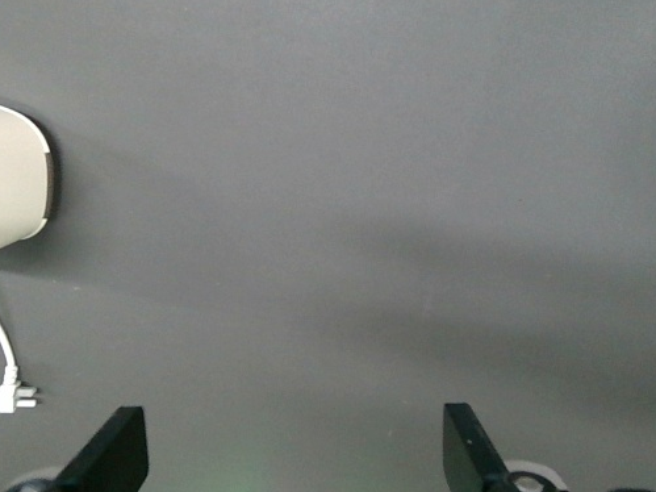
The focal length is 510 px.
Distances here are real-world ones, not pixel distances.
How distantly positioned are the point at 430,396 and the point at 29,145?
1.591 ft

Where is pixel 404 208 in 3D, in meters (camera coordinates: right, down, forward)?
(0.075, -0.037, 0.504)

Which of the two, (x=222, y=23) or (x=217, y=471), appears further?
(x=217, y=471)

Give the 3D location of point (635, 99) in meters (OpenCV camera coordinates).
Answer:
(0.276, -0.132, 0.453)

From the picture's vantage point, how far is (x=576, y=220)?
1.611 feet

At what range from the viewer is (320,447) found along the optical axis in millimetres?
600

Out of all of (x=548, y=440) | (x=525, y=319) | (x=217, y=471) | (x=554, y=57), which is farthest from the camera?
(x=217, y=471)

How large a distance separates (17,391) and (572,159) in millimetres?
664

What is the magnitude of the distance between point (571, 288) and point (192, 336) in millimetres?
406

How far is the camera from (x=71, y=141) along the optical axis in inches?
20.27

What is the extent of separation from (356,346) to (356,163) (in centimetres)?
19.9

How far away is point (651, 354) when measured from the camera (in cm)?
52.6

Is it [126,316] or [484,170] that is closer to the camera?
[484,170]

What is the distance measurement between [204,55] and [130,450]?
41.5cm

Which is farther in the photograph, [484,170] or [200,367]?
[200,367]

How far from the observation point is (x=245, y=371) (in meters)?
0.578

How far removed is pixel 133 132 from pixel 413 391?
40.3cm

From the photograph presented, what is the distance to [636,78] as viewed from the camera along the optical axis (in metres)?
0.447

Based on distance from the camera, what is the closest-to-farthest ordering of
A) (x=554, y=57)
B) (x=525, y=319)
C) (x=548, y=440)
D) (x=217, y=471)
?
1. (x=554, y=57)
2. (x=525, y=319)
3. (x=548, y=440)
4. (x=217, y=471)

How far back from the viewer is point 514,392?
1.817 feet

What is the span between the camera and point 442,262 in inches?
20.34

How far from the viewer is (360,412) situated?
0.580 m

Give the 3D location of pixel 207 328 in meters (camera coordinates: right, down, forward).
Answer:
(-0.134, 0.091, 0.566)
